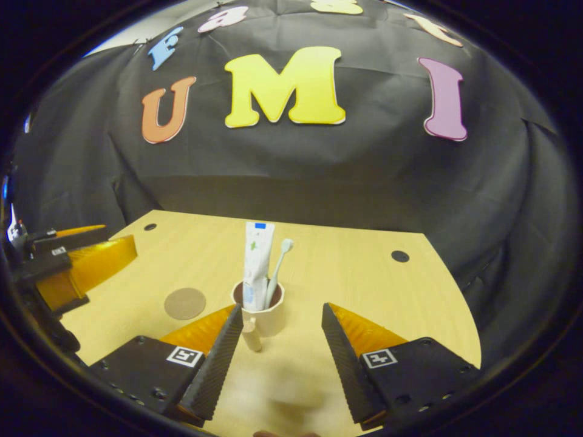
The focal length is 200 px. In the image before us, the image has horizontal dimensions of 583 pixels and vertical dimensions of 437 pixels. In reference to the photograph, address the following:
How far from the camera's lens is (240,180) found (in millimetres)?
613

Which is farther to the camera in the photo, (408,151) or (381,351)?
(408,151)

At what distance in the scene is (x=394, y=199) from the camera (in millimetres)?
530

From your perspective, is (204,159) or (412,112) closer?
(412,112)

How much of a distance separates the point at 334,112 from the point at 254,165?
305 mm

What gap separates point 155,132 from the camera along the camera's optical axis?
60.5cm

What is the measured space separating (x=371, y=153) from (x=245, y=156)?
14.92 inches

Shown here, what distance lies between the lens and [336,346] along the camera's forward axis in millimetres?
95

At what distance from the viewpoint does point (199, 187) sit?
0.660m

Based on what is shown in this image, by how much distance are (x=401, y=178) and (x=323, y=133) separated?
0.865 feet

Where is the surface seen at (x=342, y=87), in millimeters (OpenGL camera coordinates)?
(145, 414, -413)

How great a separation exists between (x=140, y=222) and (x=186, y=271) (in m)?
0.460

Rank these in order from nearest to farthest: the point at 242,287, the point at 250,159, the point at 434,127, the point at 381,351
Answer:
the point at 381,351 < the point at 242,287 < the point at 434,127 < the point at 250,159

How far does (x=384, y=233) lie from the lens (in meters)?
0.578

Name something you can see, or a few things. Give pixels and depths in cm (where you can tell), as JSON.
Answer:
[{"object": "wooden desktop", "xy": [358, 285], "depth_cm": 36.5}, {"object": "beige cup", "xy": [268, 317], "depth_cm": 24.3}, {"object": "pale green toothbrush", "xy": [278, 264]}, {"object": "round brown coaster", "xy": [184, 303], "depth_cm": 30.7}]

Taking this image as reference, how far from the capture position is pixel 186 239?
0.531m

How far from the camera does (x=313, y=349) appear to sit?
23.5cm

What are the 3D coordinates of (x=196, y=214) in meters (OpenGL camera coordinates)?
(-0.382, 0.020, -0.719)
